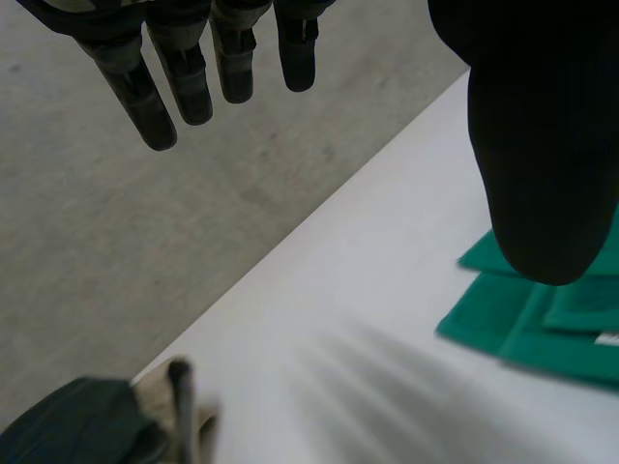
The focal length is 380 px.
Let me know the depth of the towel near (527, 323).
Approximately 9.8 in.
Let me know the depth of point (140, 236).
Approximately 26.0 in.
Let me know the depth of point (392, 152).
Approximately 30.0 in.
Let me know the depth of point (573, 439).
Approximately 7.2 in.
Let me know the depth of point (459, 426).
Approximately 8.8 in.
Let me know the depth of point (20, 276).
Approximately 23.4 in.
